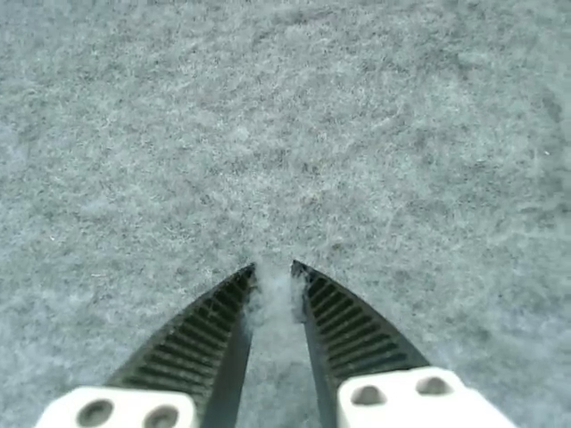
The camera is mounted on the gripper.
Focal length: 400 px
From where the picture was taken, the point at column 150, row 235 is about 6 inches away.
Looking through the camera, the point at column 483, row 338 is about 6 inches away.
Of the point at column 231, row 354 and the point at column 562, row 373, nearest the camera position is the point at column 231, row 354.
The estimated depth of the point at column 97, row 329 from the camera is 6 inches.
